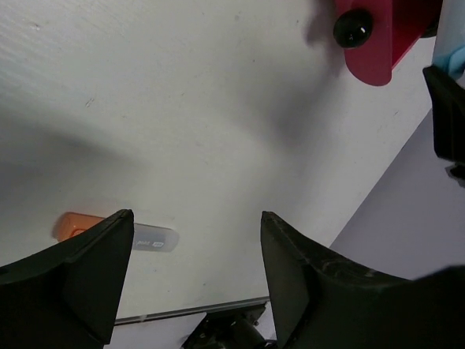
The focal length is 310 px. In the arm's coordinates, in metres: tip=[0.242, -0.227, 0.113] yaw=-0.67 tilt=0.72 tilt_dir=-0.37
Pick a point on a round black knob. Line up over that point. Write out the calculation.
Round black knob: at (353, 27)
Where the gripper would land: (105, 135)
Error right in the picture ≈ 0.205 m
Error up in the picture ≈ 0.046 m
Picture right, in the arm's axes = (cos(yaw), sin(yaw)) = (cos(-0.67), sin(-0.67)) = (0.784, -0.621)
Picture up, in the arm's axes = (-sin(yaw), cos(yaw)) = (0.621, 0.784)
Move = error right × picture right + error up × picture up = 0.205 × (0.784, -0.621) + 0.046 × (0.621, 0.784) = (0.189, -0.091) m
Goal = tip + move = (0.242, -0.227) + (0.189, -0.091) = (0.431, -0.318) m
Distance to move = √(0.189² + (-0.091)²) = 0.210 m
Lined up to begin with (within 0.02 m)? 0.210 ≥ 0.02, so no
